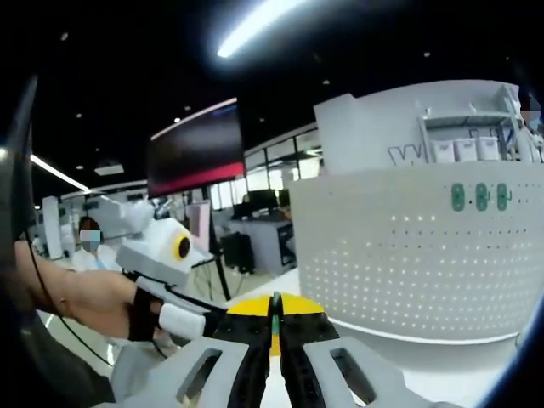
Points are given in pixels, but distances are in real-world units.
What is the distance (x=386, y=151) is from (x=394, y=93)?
1.01 m

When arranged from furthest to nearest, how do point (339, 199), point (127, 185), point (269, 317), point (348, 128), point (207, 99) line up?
point (127, 185), point (348, 128), point (207, 99), point (339, 199), point (269, 317)

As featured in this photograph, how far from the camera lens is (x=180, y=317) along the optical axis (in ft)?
0.34

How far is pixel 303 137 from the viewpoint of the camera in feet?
12.65

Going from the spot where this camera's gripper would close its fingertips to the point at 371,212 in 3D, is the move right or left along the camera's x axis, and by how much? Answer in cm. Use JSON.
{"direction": "right", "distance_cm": 16.8}

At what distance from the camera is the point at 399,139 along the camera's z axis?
6.650ft

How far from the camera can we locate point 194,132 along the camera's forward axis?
0.69 metres

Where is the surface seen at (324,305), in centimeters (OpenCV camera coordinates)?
(12.8, 25.0, 41.4)

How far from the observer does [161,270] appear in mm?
132

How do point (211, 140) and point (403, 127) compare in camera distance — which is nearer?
point (211, 140)

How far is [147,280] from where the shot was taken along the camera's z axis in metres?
0.12

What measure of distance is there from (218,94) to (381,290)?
2.85 m

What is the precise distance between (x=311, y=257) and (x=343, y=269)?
8.9 cm

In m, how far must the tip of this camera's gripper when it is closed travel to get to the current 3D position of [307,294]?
0.38

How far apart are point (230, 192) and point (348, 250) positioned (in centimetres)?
510.7

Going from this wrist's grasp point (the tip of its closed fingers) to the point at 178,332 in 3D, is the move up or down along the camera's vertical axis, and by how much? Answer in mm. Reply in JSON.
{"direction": "down", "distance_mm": 36}

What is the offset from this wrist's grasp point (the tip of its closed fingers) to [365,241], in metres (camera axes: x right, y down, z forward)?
(0.166, 0.006, 0.190)

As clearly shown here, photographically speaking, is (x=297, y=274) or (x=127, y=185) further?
(x=127, y=185)

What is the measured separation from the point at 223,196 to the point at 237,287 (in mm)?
3447

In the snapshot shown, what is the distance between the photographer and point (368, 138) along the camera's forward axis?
2363 millimetres

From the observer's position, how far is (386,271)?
0.29 m

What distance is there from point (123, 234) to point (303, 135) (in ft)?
13.69

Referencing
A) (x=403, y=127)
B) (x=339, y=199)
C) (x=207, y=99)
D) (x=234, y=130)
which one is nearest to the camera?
(x=339, y=199)

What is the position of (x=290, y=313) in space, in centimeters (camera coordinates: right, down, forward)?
(0.8, 5.2, 8.0)

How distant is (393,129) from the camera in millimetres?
2063

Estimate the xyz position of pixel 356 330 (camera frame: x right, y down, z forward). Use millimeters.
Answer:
(200, 295, 338)

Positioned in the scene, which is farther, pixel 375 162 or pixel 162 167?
pixel 375 162
